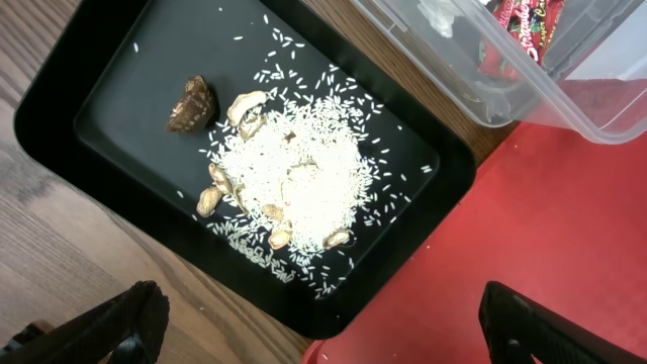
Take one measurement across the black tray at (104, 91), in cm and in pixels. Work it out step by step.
Physical span: about 27.4 cm
Edges: (73, 18), (418, 246)
Span in the image = sqrt((418 - 73)^2 + (246 - 18)^2) = 414 px
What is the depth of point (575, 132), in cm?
26.4
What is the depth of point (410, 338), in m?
0.300
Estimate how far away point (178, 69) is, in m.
0.242
